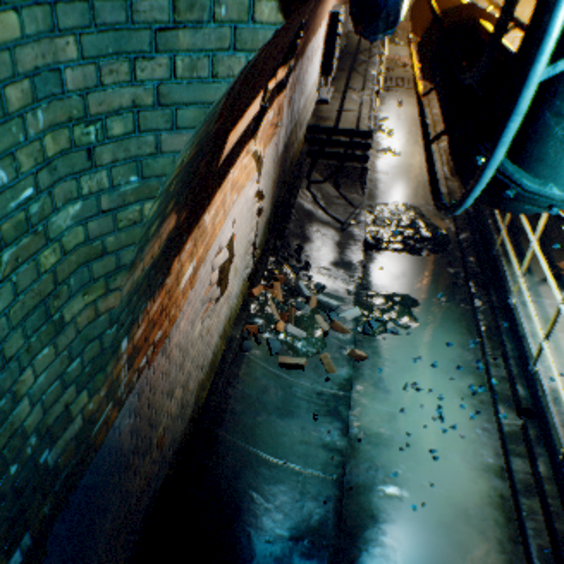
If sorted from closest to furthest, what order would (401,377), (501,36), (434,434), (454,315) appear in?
(501,36) < (434,434) < (401,377) < (454,315)

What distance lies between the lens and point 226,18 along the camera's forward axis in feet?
6.68

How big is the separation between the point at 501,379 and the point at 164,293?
16.5 ft

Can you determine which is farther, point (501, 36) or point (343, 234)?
point (343, 234)

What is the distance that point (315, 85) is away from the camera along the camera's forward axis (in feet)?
42.2

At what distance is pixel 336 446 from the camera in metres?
5.72

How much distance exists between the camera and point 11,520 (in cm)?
191

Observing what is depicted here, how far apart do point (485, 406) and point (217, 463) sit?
3423 millimetres

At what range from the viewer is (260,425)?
5659 millimetres

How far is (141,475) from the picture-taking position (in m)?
3.51

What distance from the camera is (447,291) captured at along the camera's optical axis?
8.79 metres

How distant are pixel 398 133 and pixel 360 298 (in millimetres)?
8407

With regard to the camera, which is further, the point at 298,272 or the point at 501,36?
the point at 298,272

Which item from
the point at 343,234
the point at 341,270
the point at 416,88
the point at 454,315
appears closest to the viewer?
the point at 416,88

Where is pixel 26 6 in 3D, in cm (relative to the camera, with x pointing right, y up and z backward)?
(-76, 80, -163)

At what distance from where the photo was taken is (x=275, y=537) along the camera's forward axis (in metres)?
4.69

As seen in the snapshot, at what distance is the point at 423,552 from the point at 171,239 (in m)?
3.74

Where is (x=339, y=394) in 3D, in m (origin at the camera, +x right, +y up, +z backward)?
(0.64, -1.34, -6.40)

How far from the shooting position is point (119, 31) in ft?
6.32

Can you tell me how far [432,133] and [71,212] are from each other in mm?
14885

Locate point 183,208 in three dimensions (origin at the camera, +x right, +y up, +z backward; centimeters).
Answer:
(-60, 42, -326)

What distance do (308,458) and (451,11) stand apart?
13.3ft

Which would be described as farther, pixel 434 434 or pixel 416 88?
pixel 434 434
